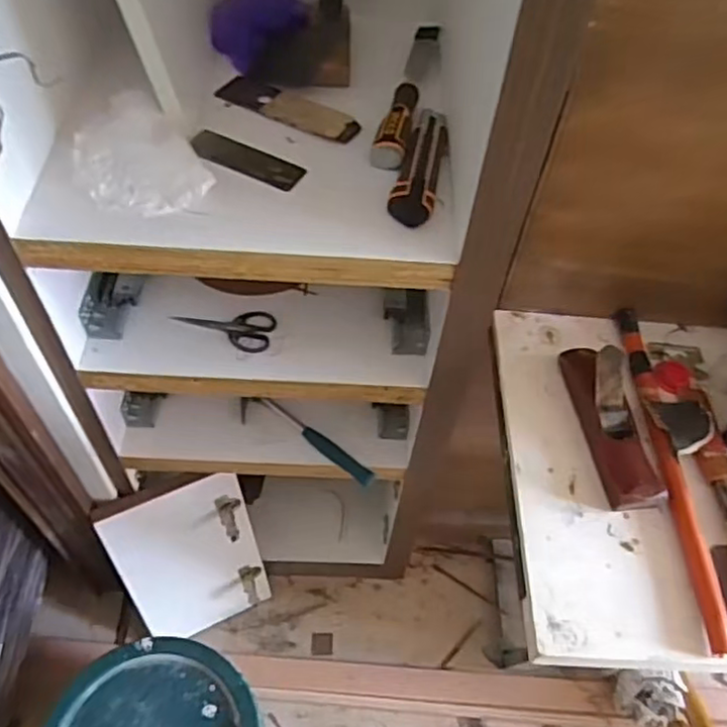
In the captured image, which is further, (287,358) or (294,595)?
(294,595)

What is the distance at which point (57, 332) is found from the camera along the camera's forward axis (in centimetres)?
76.7

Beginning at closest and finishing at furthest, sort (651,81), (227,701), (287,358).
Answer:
(651,81), (287,358), (227,701)

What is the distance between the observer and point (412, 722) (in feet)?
3.967

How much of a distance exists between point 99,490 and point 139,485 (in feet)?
0.214

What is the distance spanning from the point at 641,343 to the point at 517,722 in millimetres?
812

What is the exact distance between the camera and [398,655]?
131.1 cm

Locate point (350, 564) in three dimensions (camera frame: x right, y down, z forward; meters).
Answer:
(-0.026, 0.414, 1.369)

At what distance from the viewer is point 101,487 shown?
100.4 cm

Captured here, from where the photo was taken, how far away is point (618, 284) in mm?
782

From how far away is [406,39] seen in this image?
2.781 feet

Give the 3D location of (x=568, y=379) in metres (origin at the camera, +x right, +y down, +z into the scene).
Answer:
(0.231, 0.018, 0.748)

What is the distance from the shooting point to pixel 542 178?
0.664 m

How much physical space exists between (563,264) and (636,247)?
84mm

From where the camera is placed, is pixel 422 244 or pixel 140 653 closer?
pixel 422 244

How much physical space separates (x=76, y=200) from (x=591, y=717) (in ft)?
3.983

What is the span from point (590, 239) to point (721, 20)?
231 mm

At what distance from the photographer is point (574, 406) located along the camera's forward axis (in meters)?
0.733

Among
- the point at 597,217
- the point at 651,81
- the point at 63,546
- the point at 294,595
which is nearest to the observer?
the point at 651,81

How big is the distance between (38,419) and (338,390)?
377mm

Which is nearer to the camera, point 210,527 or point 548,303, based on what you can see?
point 548,303

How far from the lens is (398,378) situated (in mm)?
828

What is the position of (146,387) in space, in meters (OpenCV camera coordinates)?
(-0.268, 0.029, 0.824)
